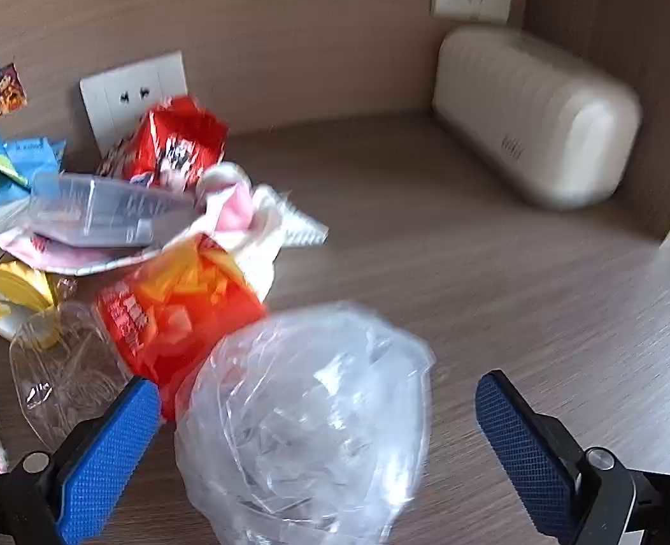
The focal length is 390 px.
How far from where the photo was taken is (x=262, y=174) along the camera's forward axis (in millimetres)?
272

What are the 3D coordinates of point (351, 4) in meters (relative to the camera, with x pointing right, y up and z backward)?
(0.016, 0.214, -0.261)

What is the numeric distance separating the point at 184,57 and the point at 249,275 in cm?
19.5

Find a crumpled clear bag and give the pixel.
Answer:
(312, 440)

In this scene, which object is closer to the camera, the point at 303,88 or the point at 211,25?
the point at 211,25

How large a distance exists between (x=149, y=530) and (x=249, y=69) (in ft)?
1.018

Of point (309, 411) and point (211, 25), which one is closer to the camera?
point (309, 411)

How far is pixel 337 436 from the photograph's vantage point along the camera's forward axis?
4.00 inches

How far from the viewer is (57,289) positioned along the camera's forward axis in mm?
152

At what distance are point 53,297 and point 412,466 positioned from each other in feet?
0.551

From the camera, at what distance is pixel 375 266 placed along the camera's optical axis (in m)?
0.210

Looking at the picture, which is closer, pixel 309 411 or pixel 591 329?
pixel 309 411

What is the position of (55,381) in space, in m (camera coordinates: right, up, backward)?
(-0.103, -0.041, -0.114)

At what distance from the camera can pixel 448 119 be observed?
31.6 cm

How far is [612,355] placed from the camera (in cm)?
16.8

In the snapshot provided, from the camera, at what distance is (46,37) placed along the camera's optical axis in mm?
195

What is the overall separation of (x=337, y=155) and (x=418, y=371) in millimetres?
214

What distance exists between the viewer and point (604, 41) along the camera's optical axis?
0.734 ft
